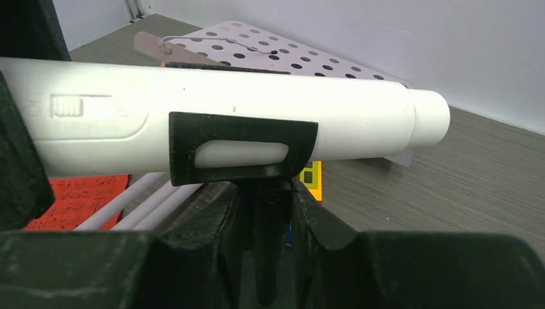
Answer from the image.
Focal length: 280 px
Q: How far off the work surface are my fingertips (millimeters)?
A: The tips are 165 mm up.
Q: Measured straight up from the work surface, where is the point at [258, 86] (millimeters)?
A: It's 238 mm up.
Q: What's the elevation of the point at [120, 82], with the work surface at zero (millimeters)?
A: It's 245 mm up.
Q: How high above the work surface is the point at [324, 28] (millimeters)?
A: Its height is 59 mm.
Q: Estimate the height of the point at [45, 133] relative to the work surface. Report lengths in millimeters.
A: Its height is 241 mm.
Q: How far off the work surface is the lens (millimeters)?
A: It's 287 mm up.
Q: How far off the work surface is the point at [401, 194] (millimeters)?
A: Its height is 0 mm.
